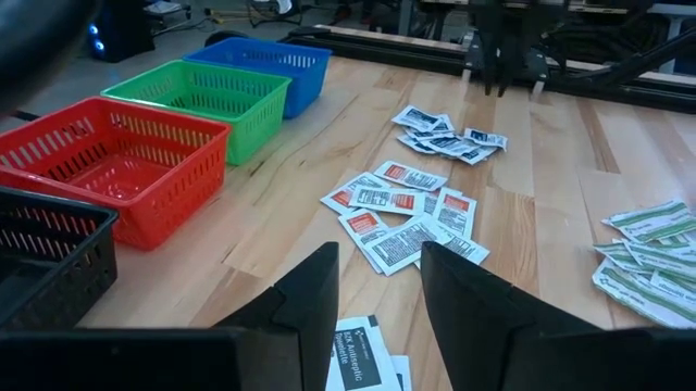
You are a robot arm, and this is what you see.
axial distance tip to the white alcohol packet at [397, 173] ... 23.5 centimetres.
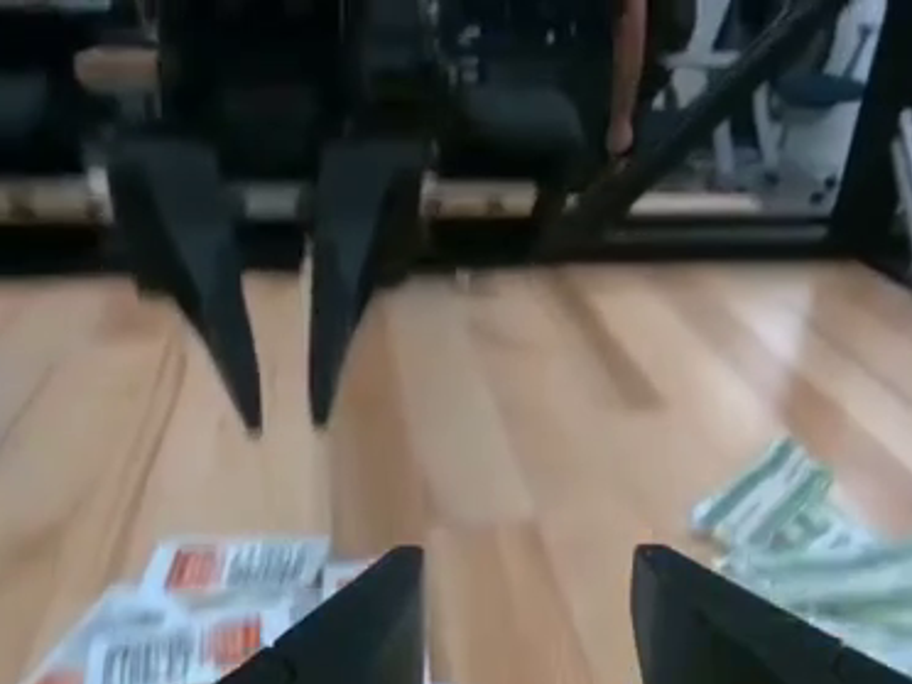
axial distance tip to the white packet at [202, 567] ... 15.6 centimetres.
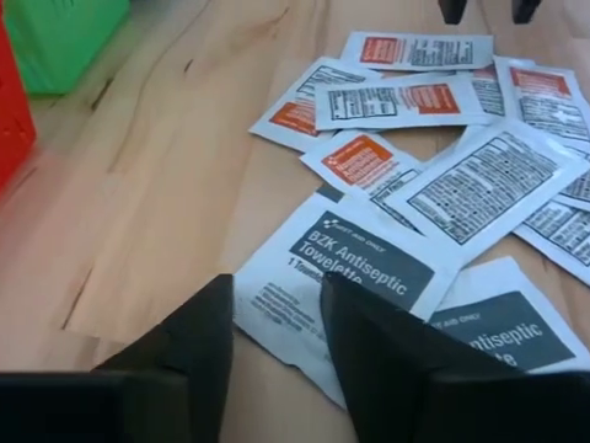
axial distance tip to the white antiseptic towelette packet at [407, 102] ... 5.4 centimetres.
